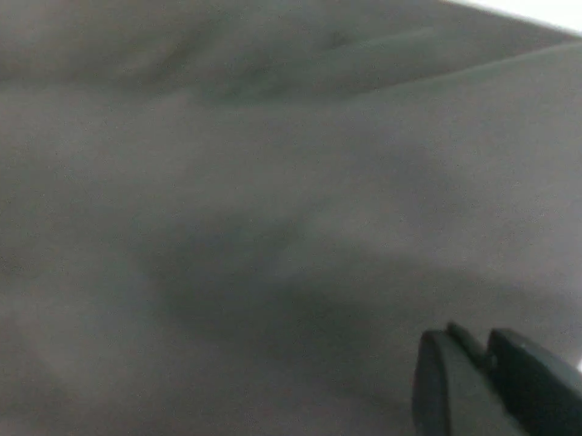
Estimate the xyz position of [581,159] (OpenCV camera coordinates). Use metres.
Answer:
(0.105, -0.021, 0.207)

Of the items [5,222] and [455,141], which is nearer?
[455,141]

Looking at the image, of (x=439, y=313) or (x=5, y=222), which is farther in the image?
(x=5, y=222)

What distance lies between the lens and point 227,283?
227 mm

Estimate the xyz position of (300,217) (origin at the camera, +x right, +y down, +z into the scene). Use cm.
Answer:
(0.4, 0.0, 22.1)

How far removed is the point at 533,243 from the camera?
0.208 meters

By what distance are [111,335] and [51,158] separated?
0.279 feet

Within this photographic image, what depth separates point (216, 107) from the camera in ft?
0.764

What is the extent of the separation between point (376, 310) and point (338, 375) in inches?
1.18

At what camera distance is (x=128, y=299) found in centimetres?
23.5

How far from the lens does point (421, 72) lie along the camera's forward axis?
0.217m

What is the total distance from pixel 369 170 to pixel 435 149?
0.085 feet

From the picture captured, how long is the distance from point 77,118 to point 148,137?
37 mm

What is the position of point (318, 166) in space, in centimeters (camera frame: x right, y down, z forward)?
(1.1, -2.1, 22.1)

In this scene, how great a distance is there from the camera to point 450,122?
21.4cm

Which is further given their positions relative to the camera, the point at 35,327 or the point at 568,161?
the point at 35,327

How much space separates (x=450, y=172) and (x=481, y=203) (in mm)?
16

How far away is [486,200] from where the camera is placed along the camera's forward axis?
0.211m

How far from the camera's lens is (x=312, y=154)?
0.222 metres

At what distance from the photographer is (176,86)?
237 mm

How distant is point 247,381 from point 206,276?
0.152 ft
